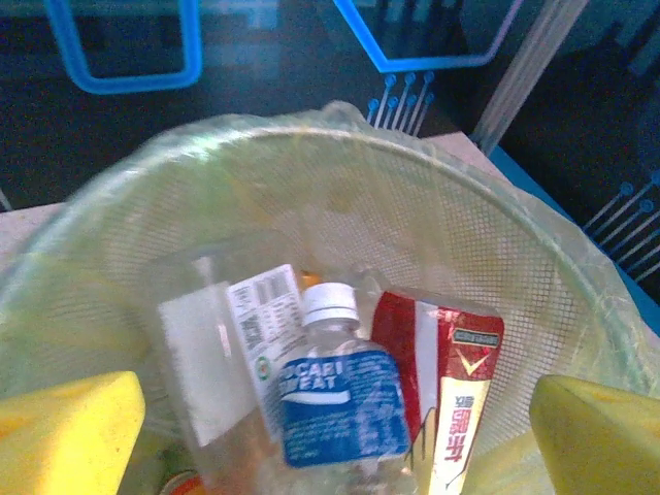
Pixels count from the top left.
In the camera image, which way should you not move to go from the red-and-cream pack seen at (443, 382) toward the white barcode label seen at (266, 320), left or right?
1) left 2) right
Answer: 2)
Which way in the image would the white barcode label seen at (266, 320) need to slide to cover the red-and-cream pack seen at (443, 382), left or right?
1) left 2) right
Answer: 2)
